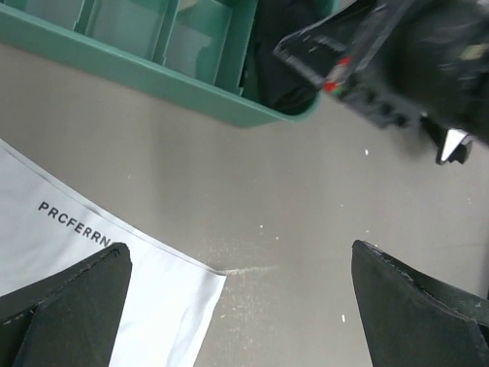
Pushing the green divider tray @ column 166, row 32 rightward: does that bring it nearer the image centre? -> Yes
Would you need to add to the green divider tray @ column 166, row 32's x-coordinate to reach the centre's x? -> Yes
